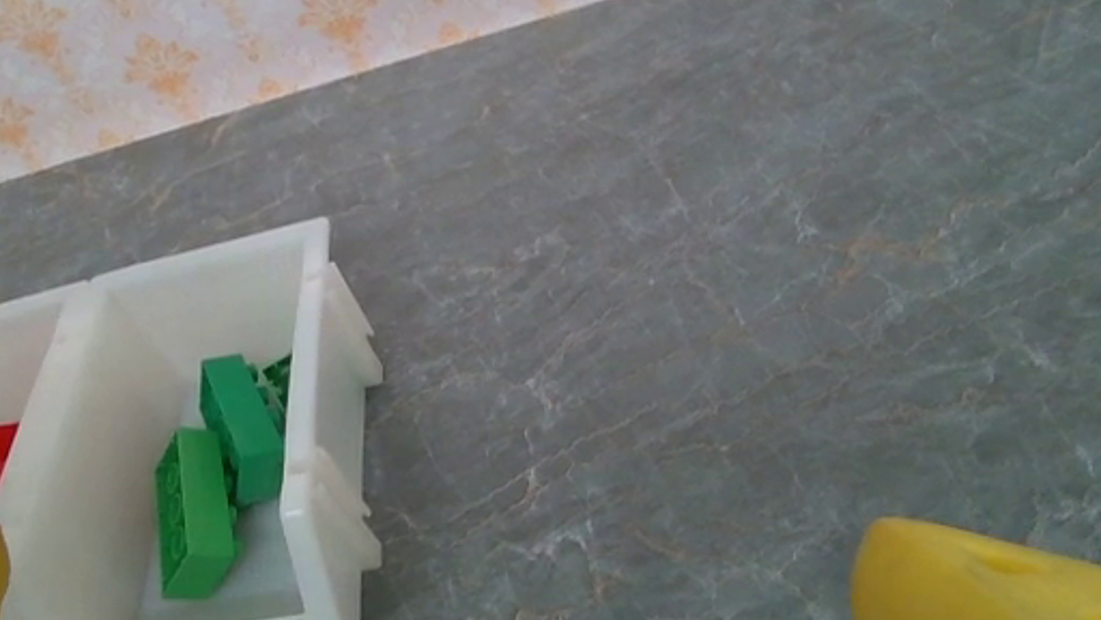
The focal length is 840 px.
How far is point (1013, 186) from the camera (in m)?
0.36
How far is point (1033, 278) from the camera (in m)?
0.33
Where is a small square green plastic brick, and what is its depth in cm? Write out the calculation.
Pixel: (198, 550)
Edge pixels: (192, 428), (201, 596)
Span in pixels = √((201 - 192)² + (596 - 428)²) = 168 px
True span ≈ 6.9 cm
Depth = focal length × true span / span in pixels = 840 × 6.9 / 168 = 34.5 cm
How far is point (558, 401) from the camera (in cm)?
36.1
